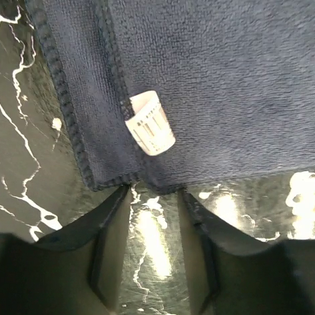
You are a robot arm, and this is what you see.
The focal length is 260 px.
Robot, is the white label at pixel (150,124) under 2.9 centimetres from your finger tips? No
